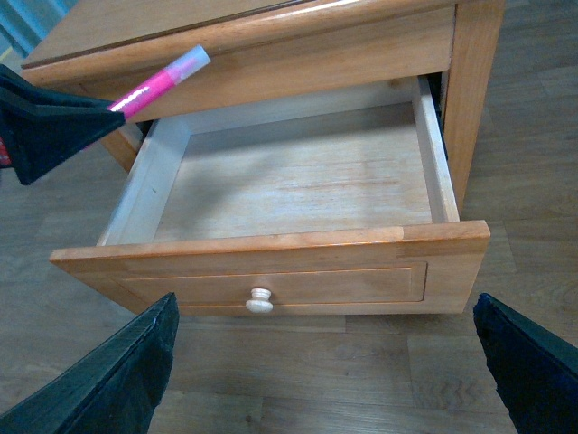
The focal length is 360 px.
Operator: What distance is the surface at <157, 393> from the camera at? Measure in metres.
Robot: 0.09 metres
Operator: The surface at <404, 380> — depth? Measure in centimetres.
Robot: 56 centimetres
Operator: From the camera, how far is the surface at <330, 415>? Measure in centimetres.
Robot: 56 centimetres
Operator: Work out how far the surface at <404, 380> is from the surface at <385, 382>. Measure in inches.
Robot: 1 inch
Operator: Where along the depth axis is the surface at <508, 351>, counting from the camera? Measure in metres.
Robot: 0.09 metres
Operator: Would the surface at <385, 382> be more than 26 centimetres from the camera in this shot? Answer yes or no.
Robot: yes
